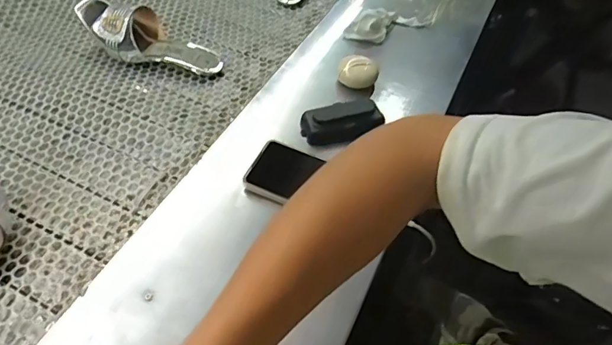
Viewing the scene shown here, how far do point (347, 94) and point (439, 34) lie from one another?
0.250 m

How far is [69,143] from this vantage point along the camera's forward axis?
604 millimetres

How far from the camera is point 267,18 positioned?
0.809m

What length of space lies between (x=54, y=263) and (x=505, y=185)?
0.447 m

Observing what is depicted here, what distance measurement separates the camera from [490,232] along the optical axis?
0.300 m

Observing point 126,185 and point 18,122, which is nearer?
point 126,185

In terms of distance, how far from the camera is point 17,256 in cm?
48.9

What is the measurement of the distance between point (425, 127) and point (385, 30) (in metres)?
0.429

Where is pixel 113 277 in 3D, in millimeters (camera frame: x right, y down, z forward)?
(-193, 105, 466)

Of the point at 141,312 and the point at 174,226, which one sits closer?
the point at 141,312

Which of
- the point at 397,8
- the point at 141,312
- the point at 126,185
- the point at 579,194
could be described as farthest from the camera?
the point at 397,8

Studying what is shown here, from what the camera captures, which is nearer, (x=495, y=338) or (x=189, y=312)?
(x=189, y=312)

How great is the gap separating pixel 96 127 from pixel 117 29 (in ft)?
0.514

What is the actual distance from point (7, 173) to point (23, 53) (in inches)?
9.66

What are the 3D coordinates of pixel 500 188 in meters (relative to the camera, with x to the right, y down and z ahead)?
(0.120, 0.010, 0.286)

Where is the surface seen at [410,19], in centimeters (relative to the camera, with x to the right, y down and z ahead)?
(17.5, -25.6, 77.9)

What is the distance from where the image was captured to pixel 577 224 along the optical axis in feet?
0.856

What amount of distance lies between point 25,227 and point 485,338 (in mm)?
543

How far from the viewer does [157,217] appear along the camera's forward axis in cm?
52.8

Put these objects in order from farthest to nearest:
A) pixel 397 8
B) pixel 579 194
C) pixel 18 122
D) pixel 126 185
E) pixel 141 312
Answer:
1. pixel 397 8
2. pixel 18 122
3. pixel 126 185
4. pixel 141 312
5. pixel 579 194

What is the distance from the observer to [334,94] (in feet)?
2.187

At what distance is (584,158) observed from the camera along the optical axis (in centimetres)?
26.1

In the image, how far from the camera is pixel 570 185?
259 millimetres
